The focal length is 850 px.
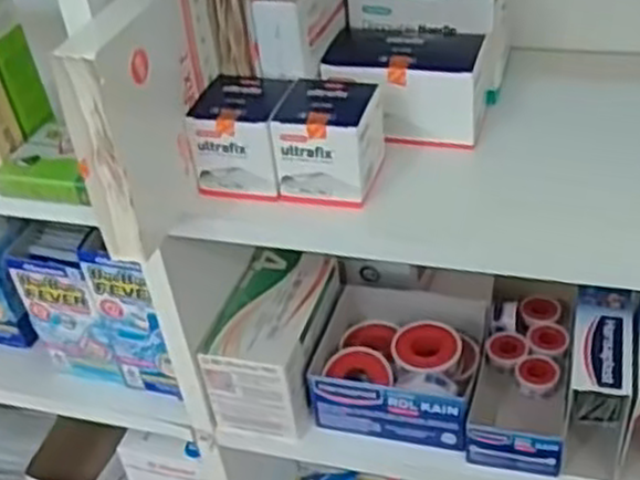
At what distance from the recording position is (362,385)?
63.4 cm

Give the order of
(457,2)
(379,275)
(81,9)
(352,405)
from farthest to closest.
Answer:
(379,275) > (352,405) > (457,2) > (81,9)

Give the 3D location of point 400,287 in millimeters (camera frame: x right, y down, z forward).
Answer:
(71, 41, 748)

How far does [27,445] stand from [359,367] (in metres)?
0.450

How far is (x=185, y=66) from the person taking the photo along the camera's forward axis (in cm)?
52.3

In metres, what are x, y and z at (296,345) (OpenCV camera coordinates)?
(-0.017, 0.079, 0.641)

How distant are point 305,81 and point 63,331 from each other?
1.047 feet

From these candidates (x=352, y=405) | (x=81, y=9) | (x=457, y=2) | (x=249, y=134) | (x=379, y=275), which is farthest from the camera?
(x=379, y=275)

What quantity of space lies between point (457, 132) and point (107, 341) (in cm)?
33.4

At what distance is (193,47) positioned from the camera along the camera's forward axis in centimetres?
52.8

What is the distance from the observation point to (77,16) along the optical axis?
471mm

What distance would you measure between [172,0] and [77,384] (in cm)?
40.8

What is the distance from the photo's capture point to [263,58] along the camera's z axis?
0.557 m

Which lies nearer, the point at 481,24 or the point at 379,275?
the point at 481,24

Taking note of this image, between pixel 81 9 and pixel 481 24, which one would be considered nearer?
pixel 81 9

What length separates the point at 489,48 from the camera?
56.6 cm

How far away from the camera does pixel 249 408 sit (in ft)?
2.176

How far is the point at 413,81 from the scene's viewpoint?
55.2 cm

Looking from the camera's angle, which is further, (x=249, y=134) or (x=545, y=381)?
(x=545, y=381)

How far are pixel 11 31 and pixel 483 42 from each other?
31.2 centimetres

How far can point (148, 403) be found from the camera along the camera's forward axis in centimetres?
73.9

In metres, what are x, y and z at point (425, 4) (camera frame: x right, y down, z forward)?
(0.072, -0.160, 0.580)

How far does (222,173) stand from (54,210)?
0.781 feet
